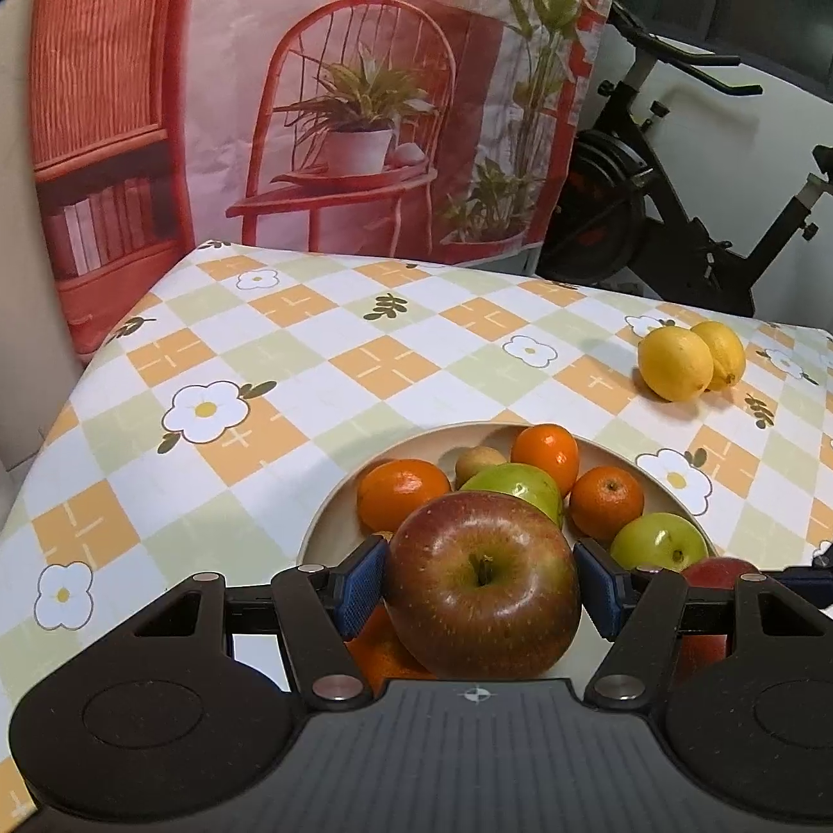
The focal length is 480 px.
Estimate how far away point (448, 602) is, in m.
0.117
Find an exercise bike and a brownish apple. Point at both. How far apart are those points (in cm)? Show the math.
Exercise bike: pixel (603, 229), depth ≈ 132.8 cm
Brownish apple: pixel (482, 591), depth ≈ 12.0 cm
Gap across the image ≈ 75.3 cm
Depth gap = 132.8 − 12.0 = 120.8 cm
Total distance = √(gap across the image² + depth gap²) = √(75.3² + 120.8²) = 142.3 cm
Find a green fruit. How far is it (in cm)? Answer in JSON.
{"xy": [660, 539], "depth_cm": 19.2}
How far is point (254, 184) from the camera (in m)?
0.603
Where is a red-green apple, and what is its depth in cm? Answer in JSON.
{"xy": [720, 577], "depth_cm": 14.2}
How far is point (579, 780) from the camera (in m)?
0.043
